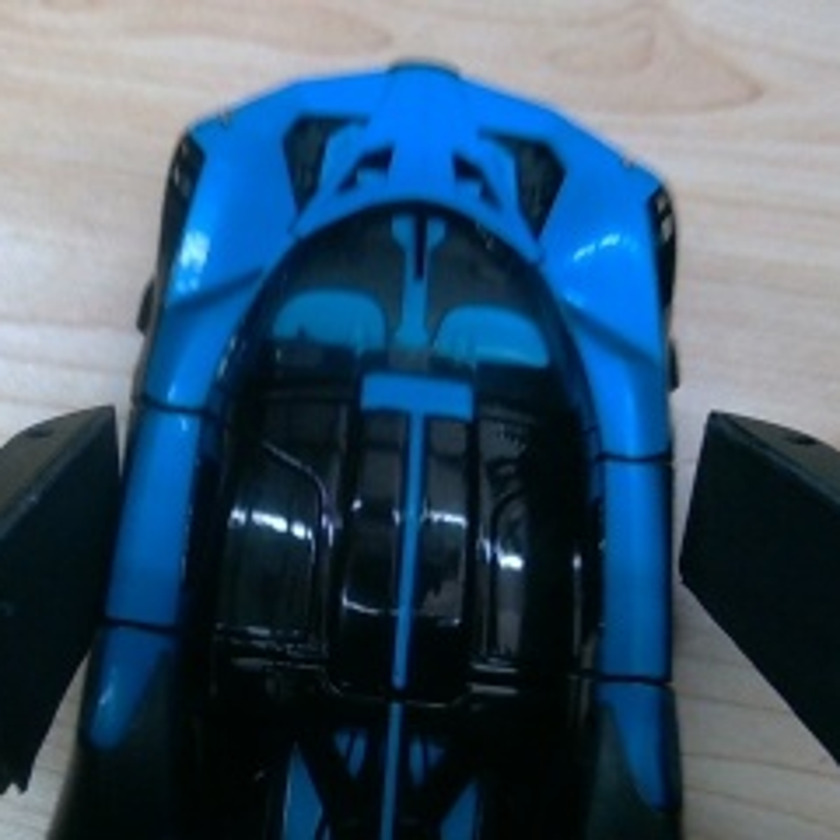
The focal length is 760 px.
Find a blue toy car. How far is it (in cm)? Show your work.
Position in the image: (376, 666)
Edge pixels: (131, 448), (666, 453)
Size in pixels = √((666 - 131)² + (453 - 448)²) = 535 px
Real size ≈ 5.6 cm
Depth = focal length × real size / size in pixels = 760 × 5.6 / 535 = 8.0 cm
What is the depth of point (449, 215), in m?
0.086
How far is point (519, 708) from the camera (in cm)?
7.3
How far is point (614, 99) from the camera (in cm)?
13.5
